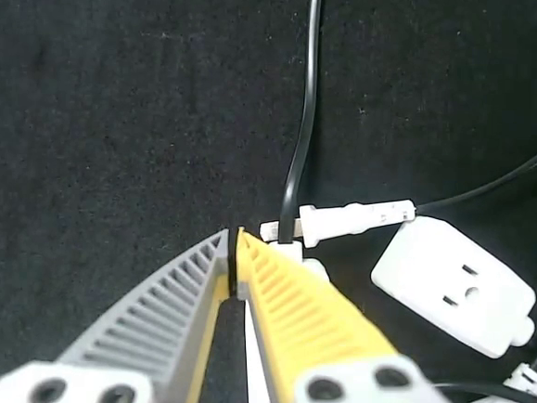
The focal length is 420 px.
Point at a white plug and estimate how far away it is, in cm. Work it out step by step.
Location: (432, 268)
Edge pixels: (391, 240), (530, 334)
Size in the image = sqrt((530 - 391)^2 + (334 - 240)^2) = 168 px
Physical size ≈ 5.7 cm
Distance from the camera = focal length * physical size / size in the image = 420 * 5.7 / 168 = 14.2 cm
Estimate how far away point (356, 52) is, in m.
0.164
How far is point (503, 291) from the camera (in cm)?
13.8
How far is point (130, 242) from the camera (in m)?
0.161
